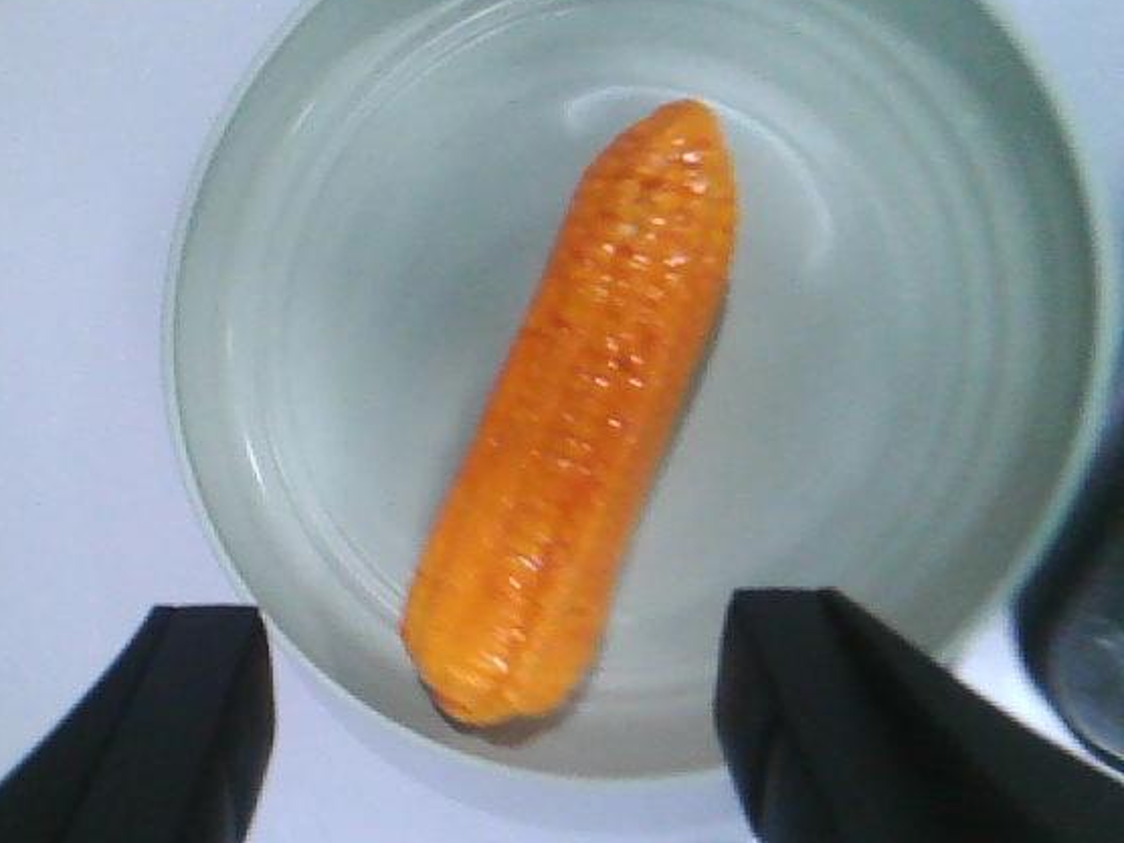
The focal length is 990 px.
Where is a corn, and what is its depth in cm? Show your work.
Location: (510, 591)
Endpoints: (466, 722), (691, 100)
Span in the image = √((691 − 466)² + (722 − 100)²) = 661 px
Physical span ≈ 13.3 cm
Depth = focal length × physical span ÷ span in the image = 990 × 13.3 ÷ 661 = 19.9 cm
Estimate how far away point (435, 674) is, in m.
0.200
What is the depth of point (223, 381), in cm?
23.9
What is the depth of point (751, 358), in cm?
22.2
